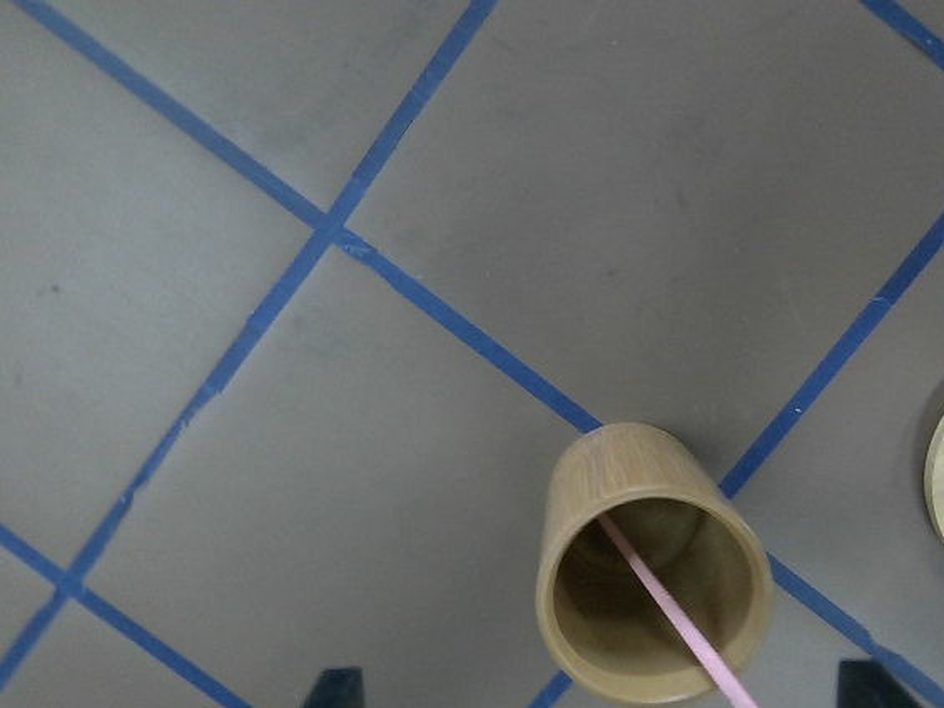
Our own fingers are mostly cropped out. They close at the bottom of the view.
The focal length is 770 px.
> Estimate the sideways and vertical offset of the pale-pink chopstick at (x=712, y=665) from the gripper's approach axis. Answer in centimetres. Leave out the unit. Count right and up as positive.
5, -4
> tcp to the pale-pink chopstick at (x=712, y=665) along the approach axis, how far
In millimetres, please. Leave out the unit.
103
